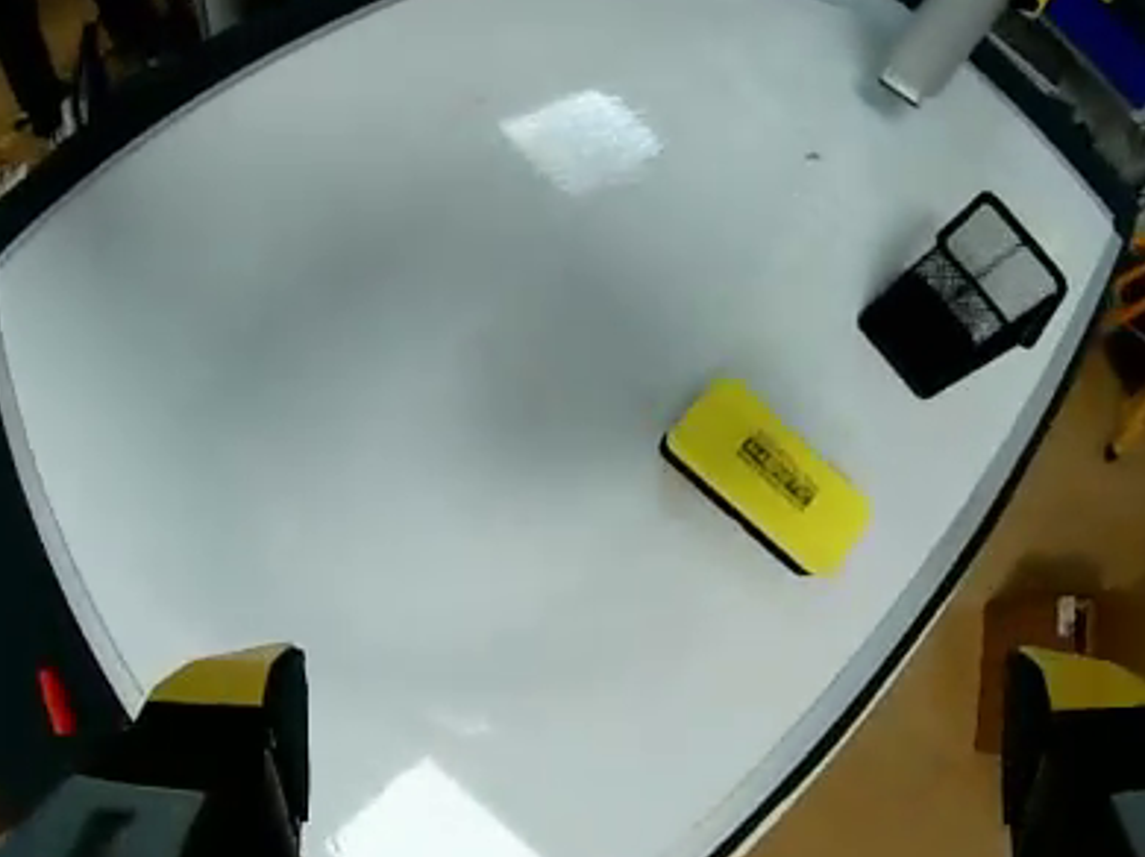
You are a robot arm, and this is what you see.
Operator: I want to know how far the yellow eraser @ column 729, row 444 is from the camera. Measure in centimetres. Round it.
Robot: ~30 centimetres
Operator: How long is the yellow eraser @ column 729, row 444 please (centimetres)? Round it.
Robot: ~11 centimetres
